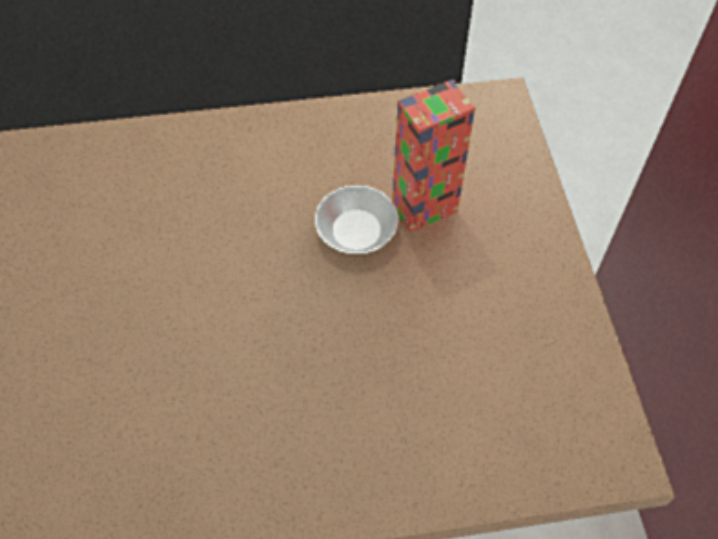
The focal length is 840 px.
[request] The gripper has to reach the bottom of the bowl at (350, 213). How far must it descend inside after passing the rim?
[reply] About 23 millimeters
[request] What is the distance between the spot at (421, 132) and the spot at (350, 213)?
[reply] About 193 millimeters
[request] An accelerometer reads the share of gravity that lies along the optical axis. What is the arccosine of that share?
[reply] About 32°
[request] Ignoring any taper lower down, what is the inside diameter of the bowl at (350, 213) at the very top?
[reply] About 94 millimeters
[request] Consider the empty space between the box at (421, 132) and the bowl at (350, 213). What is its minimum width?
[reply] About 7 millimeters
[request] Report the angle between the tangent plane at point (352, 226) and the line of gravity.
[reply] About 90°
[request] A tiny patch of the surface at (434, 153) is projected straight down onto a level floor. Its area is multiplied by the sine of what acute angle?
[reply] About 0°
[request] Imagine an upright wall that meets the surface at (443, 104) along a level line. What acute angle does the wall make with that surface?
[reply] About 90°
